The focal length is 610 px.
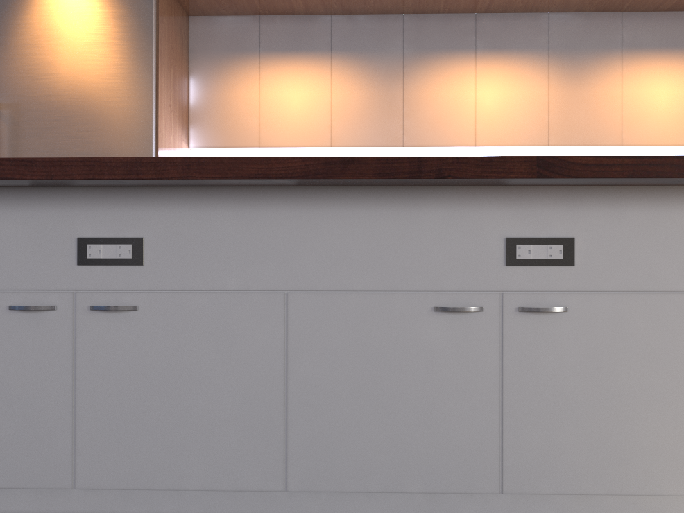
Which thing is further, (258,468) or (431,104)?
(431,104)

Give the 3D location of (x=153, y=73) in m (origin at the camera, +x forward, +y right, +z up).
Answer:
(3.66, -1.10, 1.07)

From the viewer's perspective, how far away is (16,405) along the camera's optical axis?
153 centimetres

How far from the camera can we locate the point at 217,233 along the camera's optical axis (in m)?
1.50

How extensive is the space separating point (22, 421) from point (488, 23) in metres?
3.69

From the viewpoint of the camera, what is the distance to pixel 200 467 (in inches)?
58.7

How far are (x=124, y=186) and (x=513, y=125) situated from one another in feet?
10.3

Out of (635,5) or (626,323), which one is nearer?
(626,323)

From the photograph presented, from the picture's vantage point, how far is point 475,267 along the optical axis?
1455 millimetres

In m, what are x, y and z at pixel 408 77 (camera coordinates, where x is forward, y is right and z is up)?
(4.14, 0.45, 1.21)

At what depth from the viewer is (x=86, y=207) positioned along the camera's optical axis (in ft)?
5.00

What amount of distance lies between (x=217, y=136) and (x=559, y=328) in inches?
128

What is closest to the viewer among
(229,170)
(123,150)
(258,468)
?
(229,170)

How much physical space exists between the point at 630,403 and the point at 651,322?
0.65 ft

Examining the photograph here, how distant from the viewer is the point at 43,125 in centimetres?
367

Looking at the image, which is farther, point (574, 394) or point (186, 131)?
point (186, 131)

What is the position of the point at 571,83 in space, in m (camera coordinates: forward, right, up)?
(4.06, 1.53, 1.16)

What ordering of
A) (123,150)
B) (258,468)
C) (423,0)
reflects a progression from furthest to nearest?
(423,0) → (123,150) → (258,468)

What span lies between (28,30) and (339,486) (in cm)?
343

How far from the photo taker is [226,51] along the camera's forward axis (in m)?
4.23

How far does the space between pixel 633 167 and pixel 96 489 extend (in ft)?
4.79

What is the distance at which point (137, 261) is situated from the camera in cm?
151

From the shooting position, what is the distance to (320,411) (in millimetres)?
1474
